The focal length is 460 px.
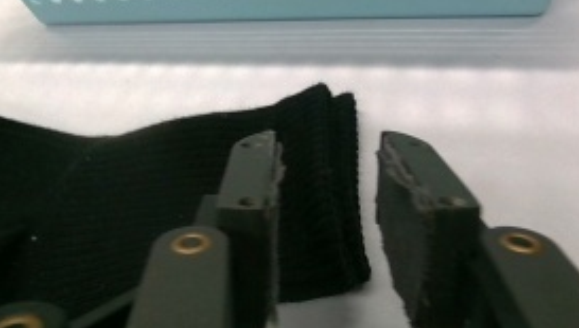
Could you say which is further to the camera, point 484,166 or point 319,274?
point 484,166

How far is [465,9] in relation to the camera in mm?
183

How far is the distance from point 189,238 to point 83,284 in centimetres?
9.1

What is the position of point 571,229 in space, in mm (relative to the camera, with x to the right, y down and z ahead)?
(78, 18, 127)

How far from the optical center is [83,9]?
0.24 metres

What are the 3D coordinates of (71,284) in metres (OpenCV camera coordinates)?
(-0.068, 0.038, 0.146)

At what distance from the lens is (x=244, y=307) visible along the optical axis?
0.08 m

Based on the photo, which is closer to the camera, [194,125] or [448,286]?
[448,286]

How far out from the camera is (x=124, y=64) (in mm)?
225

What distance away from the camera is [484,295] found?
0.221 ft

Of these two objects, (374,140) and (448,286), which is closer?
(448,286)

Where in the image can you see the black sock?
(145,193)

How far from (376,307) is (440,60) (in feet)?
0.33

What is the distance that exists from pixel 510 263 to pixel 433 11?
14.8cm

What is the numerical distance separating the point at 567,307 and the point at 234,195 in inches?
1.92

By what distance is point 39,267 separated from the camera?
15.6 centimetres

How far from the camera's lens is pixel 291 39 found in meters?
0.21

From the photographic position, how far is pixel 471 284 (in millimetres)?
72
